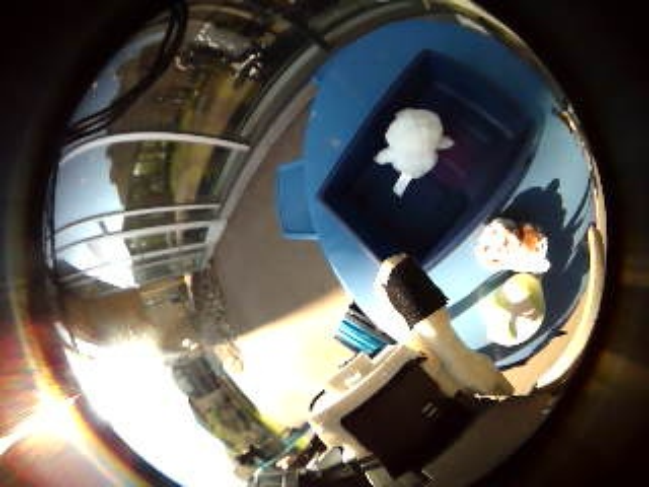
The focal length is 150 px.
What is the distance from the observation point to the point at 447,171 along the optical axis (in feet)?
0.743

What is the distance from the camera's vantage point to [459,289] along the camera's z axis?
0.247m

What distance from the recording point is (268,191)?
169.0 cm

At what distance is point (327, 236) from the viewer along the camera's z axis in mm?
417

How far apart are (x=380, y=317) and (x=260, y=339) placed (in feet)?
10.582

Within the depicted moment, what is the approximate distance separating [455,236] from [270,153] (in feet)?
6.175

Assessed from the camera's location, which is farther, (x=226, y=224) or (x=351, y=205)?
(x=226, y=224)

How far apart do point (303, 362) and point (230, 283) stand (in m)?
2.155

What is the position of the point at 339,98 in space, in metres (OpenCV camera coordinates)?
(0.041, -0.371, 0.313)

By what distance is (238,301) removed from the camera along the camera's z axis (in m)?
2.842

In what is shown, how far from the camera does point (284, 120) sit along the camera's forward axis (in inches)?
49.85

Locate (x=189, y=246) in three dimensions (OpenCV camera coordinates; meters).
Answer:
(-2.820, 0.144, 2.589)

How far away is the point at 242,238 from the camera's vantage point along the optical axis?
2.235 meters

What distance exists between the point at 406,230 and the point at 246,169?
192.5 cm

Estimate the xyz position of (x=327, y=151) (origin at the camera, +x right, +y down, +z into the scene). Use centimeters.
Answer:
(0.9, -23.1, 36.9)

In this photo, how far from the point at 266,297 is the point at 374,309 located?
2.103 m

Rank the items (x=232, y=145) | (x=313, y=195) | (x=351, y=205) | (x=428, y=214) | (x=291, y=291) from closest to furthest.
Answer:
(x=428, y=214) → (x=351, y=205) → (x=313, y=195) → (x=232, y=145) → (x=291, y=291)

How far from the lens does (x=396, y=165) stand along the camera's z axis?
0.797 feet

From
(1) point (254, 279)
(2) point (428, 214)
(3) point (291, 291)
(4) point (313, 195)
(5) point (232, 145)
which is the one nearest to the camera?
(2) point (428, 214)

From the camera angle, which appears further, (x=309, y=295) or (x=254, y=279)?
(x=254, y=279)

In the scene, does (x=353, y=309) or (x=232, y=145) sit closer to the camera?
(x=353, y=309)

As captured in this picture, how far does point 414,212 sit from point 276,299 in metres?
2.069

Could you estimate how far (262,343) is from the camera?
8.626 ft
